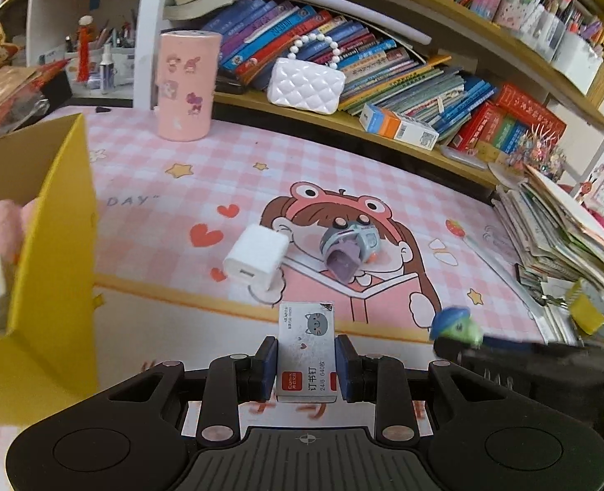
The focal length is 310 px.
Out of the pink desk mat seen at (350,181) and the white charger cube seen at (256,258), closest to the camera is the white charger cube.
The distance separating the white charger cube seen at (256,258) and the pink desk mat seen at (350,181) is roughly 24.5 centimeters.
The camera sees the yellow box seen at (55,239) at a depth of 13.7 centimeters.
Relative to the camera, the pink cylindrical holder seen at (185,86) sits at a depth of 36.7 centimeters.
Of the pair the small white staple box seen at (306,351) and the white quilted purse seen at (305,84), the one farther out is the white quilted purse.
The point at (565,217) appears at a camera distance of 34.6 centimeters.
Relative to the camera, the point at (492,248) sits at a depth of 44.2 centimeters.
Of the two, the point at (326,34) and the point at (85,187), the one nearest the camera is the point at (85,187).
